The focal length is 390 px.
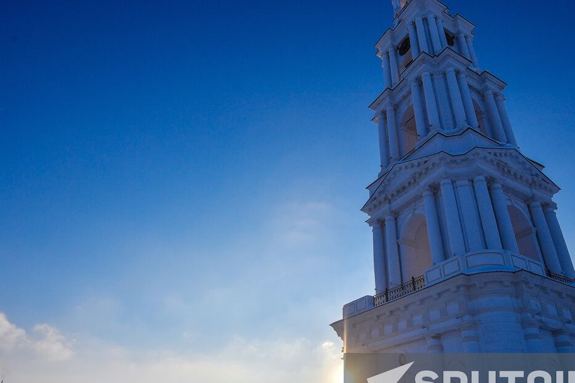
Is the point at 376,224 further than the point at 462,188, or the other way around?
the point at 376,224

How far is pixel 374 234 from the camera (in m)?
23.8

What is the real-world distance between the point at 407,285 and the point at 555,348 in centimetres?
663

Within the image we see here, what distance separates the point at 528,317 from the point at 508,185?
30.8 feet

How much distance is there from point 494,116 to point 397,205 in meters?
10.2

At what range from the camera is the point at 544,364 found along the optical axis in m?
14.0

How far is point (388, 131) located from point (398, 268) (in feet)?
34.7

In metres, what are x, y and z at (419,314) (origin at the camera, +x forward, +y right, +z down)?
(17.03, 5.95, 5.49)

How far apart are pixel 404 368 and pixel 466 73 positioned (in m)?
20.5

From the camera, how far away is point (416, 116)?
25427mm

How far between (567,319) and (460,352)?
514 centimetres

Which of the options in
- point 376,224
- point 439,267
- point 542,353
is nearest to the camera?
point 542,353

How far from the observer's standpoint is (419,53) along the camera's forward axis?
27283 mm

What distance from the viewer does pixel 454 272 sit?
16.1m

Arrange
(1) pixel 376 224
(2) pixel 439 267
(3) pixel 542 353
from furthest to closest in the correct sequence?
1. (1) pixel 376 224
2. (2) pixel 439 267
3. (3) pixel 542 353

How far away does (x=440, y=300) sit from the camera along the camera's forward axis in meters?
16.0

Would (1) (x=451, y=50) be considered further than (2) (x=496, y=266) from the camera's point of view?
Yes

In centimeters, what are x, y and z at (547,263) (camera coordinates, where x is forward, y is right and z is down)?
(2042, 1428, 394)

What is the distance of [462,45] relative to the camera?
99.4 feet

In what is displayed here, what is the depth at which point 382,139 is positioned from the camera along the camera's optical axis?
27.7m

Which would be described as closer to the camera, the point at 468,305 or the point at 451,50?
the point at 468,305

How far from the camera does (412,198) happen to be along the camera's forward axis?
22246 mm

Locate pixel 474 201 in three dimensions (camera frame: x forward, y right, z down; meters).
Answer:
(19.48, 9.71, 0.48)
